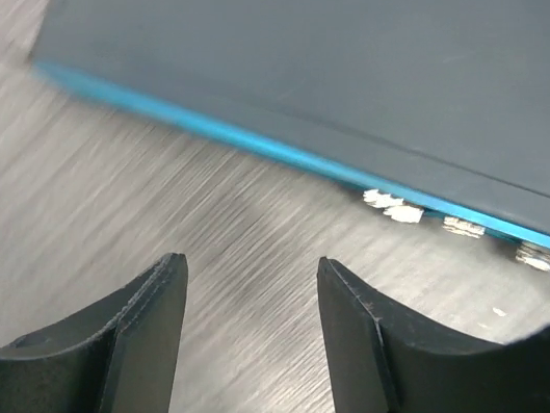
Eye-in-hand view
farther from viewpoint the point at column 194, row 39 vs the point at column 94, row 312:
the point at column 194, row 39
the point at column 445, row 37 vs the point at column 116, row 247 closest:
the point at column 445, row 37
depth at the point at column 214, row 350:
22.8cm
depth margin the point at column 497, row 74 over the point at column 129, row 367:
10.2cm
